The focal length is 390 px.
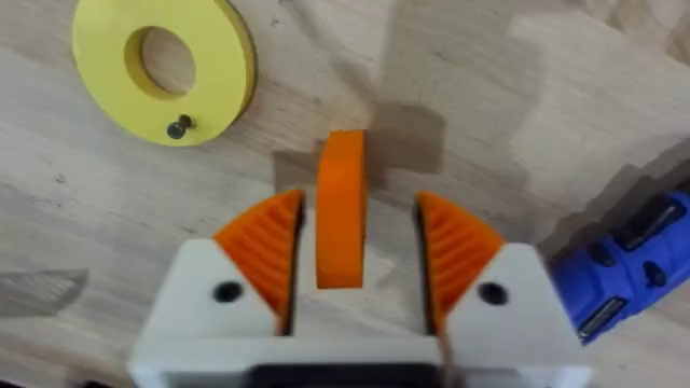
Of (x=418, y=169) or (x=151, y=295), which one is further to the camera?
(x=151, y=295)

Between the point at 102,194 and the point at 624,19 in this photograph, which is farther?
the point at 102,194

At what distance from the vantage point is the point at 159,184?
0.827 ft

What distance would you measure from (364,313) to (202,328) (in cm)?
20.2

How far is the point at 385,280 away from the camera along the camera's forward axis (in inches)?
10.82

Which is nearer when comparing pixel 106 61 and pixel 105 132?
pixel 106 61

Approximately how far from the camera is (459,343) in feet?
0.321

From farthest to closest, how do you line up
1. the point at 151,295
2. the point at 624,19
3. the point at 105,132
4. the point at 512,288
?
1. the point at 151,295
2. the point at 105,132
3. the point at 624,19
4. the point at 512,288

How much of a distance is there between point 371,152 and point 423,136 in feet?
0.103

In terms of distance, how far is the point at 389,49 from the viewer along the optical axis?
0.682 ft

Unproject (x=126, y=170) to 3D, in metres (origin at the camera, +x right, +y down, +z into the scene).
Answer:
(-0.141, -0.011, 0.249)

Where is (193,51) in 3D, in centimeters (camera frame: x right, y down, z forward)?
(-7.9, -6.9, 19.9)

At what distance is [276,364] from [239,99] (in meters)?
0.153

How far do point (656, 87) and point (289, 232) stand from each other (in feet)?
0.681

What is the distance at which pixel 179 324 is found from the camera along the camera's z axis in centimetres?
10.3

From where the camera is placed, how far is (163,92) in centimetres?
21.8

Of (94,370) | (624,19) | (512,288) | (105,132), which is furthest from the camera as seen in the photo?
(94,370)

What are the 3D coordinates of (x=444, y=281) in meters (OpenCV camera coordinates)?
(0.029, 0.029, 0.121)

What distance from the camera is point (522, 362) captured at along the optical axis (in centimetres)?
9.3

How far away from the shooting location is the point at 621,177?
0.232 m

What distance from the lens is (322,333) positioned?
300mm

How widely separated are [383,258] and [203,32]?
172 mm

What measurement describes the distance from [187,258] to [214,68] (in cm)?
11.3
